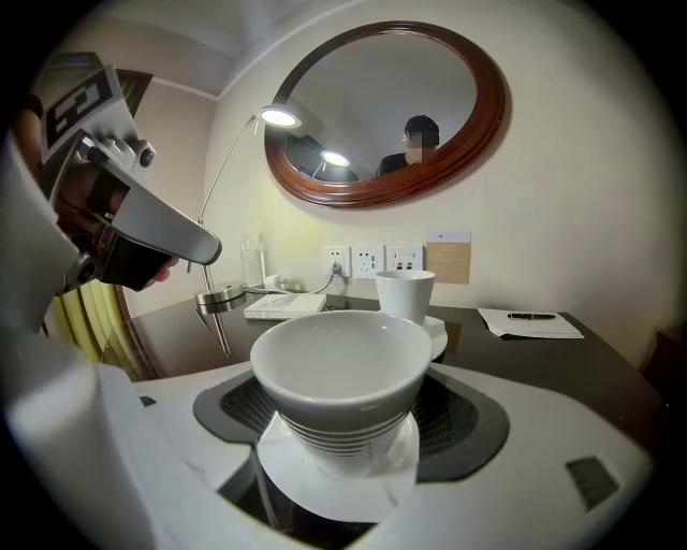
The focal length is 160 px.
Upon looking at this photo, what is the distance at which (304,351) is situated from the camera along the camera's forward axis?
105 mm

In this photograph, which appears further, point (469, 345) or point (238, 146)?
point (238, 146)

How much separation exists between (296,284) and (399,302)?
436 millimetres

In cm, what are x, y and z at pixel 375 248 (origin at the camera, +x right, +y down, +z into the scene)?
(7.2, -7.2, 40.1)

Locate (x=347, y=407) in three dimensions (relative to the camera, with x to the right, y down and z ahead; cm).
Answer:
(0.0, 4.8, 5.0)

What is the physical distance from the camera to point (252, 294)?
50.7 centimetres

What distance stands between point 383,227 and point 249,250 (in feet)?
1.669

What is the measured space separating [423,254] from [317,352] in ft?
1.099

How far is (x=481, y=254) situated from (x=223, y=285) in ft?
2.547

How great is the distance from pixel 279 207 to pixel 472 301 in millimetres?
654

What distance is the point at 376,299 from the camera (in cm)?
42.8

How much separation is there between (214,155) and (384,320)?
1379mm

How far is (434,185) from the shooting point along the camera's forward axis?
0.980 feet

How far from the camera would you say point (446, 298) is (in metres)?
0.345

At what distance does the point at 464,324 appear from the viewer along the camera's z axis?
254 mm

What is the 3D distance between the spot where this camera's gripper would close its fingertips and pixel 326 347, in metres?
0.008

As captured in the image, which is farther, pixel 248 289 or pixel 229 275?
pixel 229 275

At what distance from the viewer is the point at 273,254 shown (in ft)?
1.920

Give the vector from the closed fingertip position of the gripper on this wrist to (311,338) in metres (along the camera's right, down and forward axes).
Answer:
(-0.018, -0.009, 0.003)

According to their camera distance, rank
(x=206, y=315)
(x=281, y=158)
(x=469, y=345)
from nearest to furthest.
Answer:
(x=469, y=345) < (x=206, y=315) < (x=281, y=158)

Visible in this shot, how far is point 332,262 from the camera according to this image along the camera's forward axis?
463 millimetres

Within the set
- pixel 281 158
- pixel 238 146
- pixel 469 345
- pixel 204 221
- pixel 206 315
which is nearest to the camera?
pixel 469 345

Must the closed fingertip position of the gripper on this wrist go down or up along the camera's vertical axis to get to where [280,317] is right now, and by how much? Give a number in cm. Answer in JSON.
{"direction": "down", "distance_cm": 3.1}

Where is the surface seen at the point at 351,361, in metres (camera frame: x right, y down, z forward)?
(0.004, 0.060, 0.107)

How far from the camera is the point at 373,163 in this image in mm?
353

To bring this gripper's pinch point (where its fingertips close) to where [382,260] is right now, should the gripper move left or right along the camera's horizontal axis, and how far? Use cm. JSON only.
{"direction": "right", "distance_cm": 9.7}

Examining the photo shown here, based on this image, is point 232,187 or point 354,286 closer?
point 354,286
